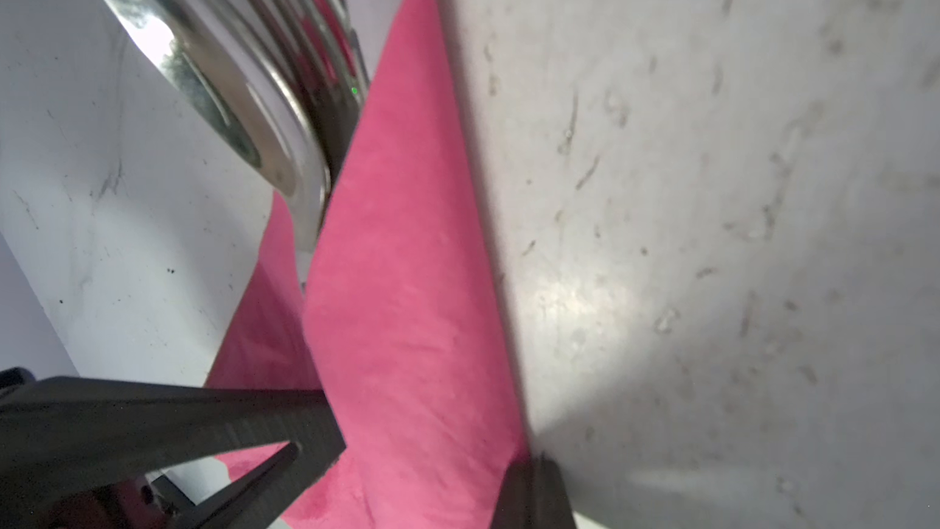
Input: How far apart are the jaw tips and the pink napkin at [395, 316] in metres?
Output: Distance from the claw tips to the pink napkin is estimated at 0.047 meters.
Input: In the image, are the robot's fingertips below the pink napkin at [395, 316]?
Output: Yes.
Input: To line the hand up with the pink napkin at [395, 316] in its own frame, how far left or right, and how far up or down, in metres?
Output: The in-plane displacement from the gripper axis to the pink napkin at [395, 316] amounts to 0.025 meters to the left and 0.039 meters up.
